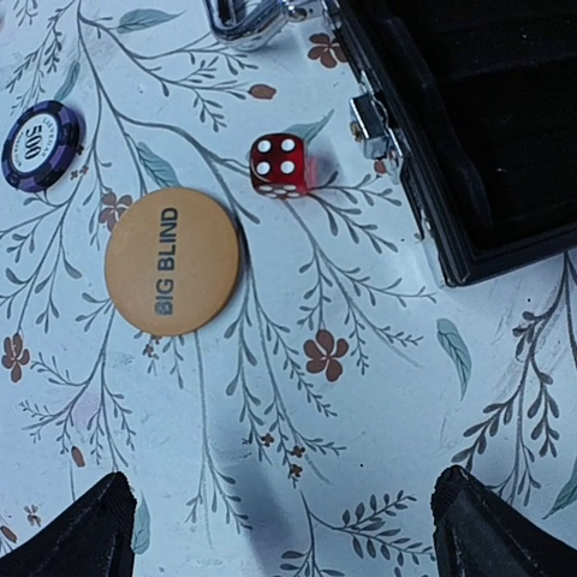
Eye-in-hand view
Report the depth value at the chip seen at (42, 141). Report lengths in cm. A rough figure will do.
14
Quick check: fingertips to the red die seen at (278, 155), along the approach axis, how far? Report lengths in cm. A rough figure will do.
5
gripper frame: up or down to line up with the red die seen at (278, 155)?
up
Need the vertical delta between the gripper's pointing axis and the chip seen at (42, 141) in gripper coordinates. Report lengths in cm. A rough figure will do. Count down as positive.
-8
